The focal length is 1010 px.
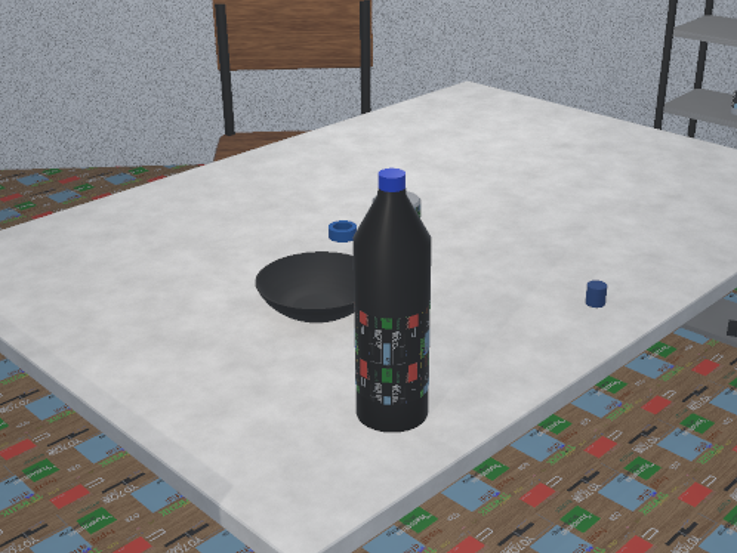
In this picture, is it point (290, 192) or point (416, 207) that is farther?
point (290, 192)

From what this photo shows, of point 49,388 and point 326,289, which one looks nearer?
point 49,388

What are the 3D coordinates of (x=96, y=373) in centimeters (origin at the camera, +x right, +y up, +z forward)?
(-35.5, -12.7, 131.7)

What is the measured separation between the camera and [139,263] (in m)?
1.602

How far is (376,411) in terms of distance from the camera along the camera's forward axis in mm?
1186

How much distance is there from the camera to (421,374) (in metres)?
1.175

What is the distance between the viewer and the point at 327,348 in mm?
1367

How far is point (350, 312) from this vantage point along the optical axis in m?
1.398

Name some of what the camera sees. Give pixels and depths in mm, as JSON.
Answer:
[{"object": "bottle", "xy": [391, 309], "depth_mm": 1118}, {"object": "bowl", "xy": [310, 286], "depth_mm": 1508}]

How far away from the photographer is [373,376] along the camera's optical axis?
1165 millimetres

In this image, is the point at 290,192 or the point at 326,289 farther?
the point at 290,192

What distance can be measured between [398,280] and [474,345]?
303mm

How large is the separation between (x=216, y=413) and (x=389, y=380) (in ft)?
0.746

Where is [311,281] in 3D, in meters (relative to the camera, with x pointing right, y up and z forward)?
(-0.085, -0.008, 1.512)

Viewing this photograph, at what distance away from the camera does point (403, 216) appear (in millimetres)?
1091

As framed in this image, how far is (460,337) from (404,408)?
234mm

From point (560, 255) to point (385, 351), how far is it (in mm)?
563

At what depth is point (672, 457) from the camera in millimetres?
2240
